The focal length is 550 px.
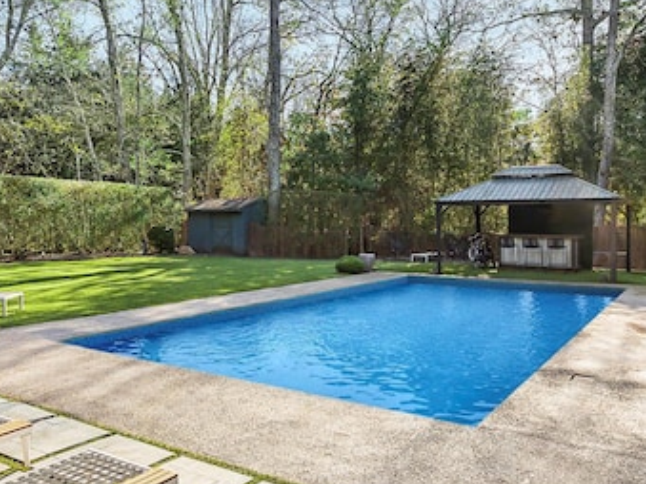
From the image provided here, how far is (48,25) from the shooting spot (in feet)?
62.7

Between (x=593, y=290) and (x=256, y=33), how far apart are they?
17893 millimetres

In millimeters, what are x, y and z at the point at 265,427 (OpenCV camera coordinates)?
(-375, 1235, 3848)

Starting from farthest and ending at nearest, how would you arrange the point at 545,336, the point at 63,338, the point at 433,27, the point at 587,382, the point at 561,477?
1. the point at 433,27
2. the point at 545,336
3. the point at 63,338
4. the point at 587,382
5. the point at 561,477

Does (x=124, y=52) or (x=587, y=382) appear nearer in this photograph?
(x=587, y=382)

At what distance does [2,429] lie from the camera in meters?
2.97

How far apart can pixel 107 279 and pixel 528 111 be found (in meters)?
16.4

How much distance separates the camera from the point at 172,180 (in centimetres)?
2569

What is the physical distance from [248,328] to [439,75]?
14.3 metres

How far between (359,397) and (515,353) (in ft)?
8.59

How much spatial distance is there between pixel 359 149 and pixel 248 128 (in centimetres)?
666

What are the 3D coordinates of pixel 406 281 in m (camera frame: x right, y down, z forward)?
(2.11, 0.94, 13.78)

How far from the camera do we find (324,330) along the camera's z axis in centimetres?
883

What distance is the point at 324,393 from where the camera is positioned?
19.3 ft

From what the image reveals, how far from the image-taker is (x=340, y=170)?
21.2 m

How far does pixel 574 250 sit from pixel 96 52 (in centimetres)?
1799

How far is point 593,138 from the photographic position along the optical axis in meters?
17.1

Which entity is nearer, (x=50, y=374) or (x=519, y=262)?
(x=50, y=374)

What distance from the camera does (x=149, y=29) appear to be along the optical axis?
71.2 feet

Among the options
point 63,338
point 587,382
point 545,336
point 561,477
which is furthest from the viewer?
point 545,336

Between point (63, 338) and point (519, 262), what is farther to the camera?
point (519, 262)

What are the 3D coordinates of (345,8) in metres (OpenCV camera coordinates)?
(0.97, -9.69, 22.09)

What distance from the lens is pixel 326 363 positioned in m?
7.07
